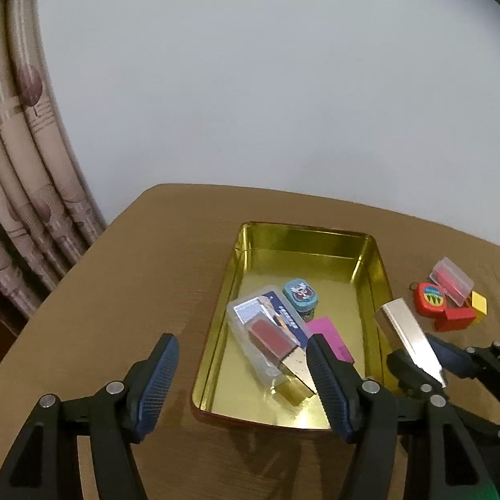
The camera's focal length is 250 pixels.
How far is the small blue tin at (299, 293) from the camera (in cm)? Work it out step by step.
True size ≈ 4.5 cm
Edges: (290, 281), (314, 312)
Size in pixels = √((314 - 290)² + (312 - 281)²) = 39 px
Depth = focal length · true size / size in pixels = 250 · 4.5 / 39 = 28.8 cm
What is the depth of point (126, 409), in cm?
6.7
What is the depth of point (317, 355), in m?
0.099
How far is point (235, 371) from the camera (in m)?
0.241
